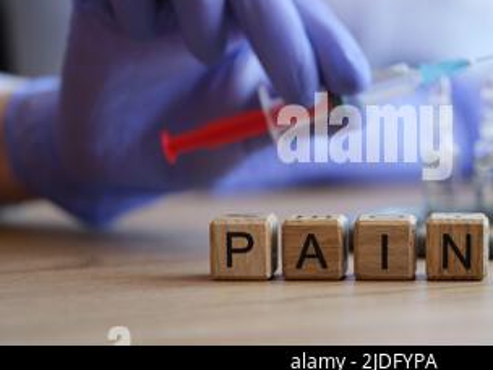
In the real scene, the wooden cube at <244, 247> and the syringe at <375, 94> are separated by 8 centimetres, point to point.
A gripper closing on the wooden cube at <244, 247> needs an opening of about 2 centimetres.
The range from the camera to the wooden cube at <244, 247> is 50 centimetres.
